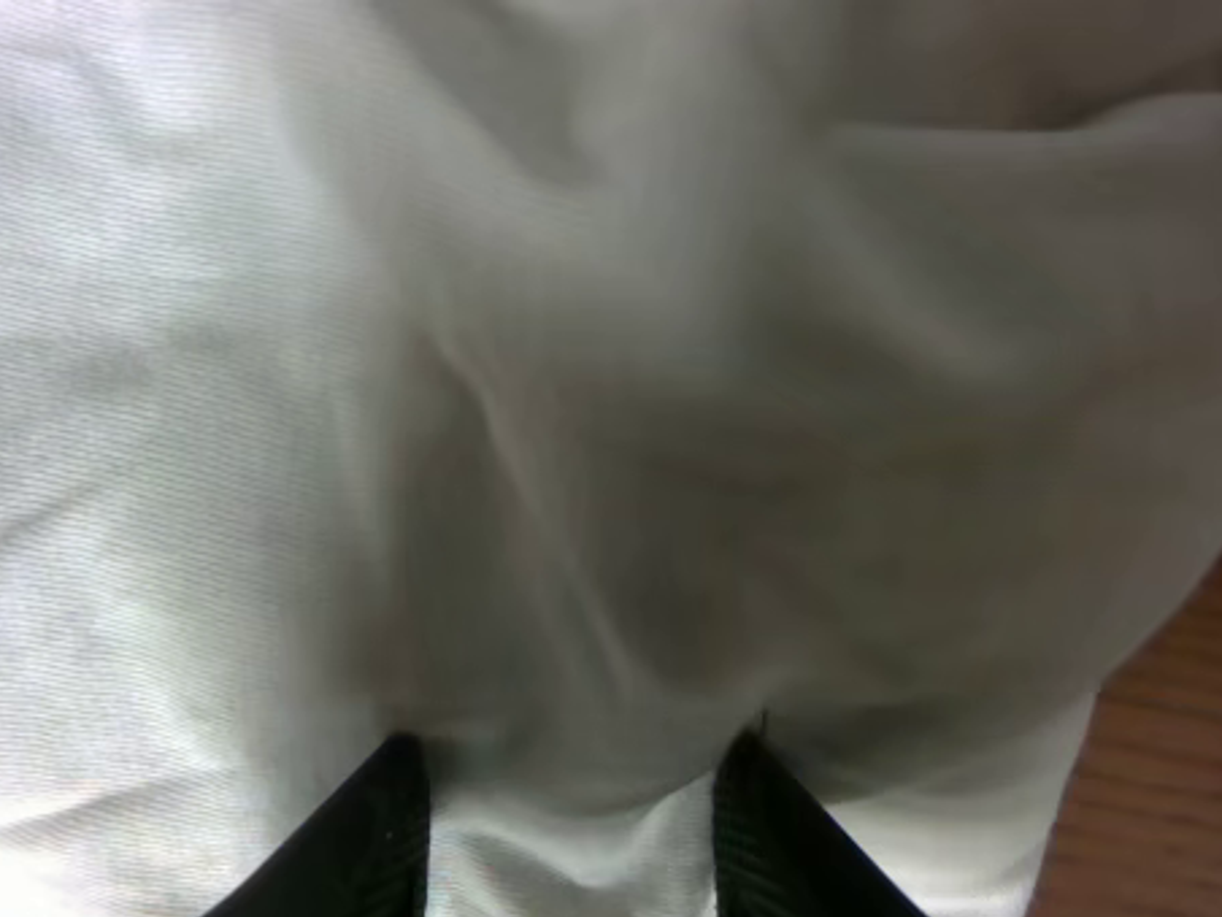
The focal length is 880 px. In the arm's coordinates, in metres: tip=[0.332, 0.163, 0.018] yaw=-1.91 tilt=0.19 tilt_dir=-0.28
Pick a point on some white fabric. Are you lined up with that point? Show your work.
White fabric: at (547, 380)
Spot straight below the gripper: (574, 730)
Error right in the picture: about -0.003 m
Error up in the picture: about 0.045 m
Picture right, in the arm's axes = (cos(yaw), sin(yaw)) = (cos(-1.91), sin(-1.91)) = (-0.333, -0.943)
Picture up, in the arm's axes = (-sin(yaw), cos(yaw)) = (0.943, -0.333)
Move = error right * picture right + error up * picture up = -0.003 * (-0.333, -0.943) + 0.045 * (0.943, -0.333) = (0.043, -0.012) m
Target = tip + move = (0.332, 0.163) + (0.043, -0.012) = (0.375, 0.151) m
Length of the move = sqrt(0.043^2 + (-0.012)^2) = 0.045 m
Lined up (within 0.02 m)? 0.045 >= 0.02, so no
